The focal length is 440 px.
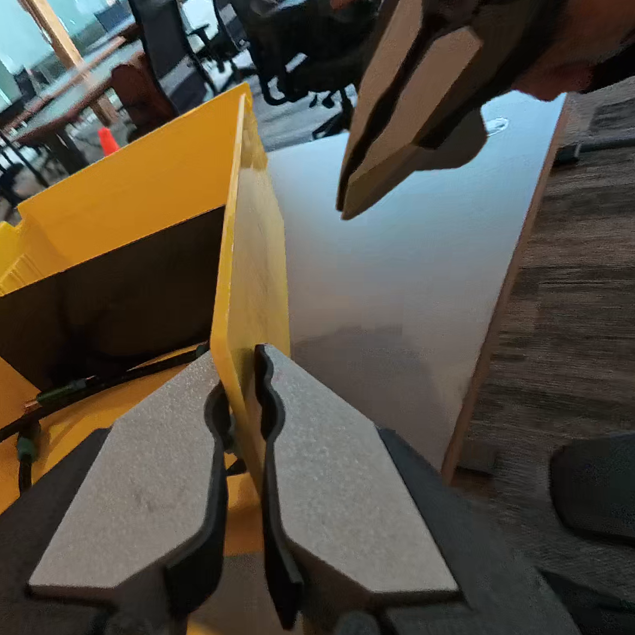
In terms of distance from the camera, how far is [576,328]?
1252 millimetres

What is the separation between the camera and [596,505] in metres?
0.304

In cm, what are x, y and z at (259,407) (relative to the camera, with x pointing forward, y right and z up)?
(13.1, -1.9, -2.8)

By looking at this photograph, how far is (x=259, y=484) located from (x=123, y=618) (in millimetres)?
76

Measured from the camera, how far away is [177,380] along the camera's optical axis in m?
0.105

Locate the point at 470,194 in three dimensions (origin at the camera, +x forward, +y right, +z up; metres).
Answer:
(0.486, 0.142, 0.114)

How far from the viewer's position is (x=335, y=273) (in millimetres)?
471

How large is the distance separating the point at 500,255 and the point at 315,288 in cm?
16.4

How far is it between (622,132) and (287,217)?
1647 millimetres

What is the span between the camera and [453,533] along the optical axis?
2.85 inches

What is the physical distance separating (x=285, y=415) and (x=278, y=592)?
1.45 inches

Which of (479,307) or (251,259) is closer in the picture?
(251,259)

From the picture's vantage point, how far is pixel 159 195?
0.348 metres

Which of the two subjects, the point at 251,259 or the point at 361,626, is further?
the point at 251,259

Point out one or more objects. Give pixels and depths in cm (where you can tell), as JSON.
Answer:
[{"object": "white table", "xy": [403, 259], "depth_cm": 44.8}, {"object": "orange cone", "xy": [107, 140]}, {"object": "black flat panel", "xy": [119, 293], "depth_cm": 25.0}, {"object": "yellow plastic bin", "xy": [119, 202], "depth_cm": 34.6}]

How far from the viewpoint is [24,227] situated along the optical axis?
1.088 ft

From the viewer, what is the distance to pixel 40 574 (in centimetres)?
5.5
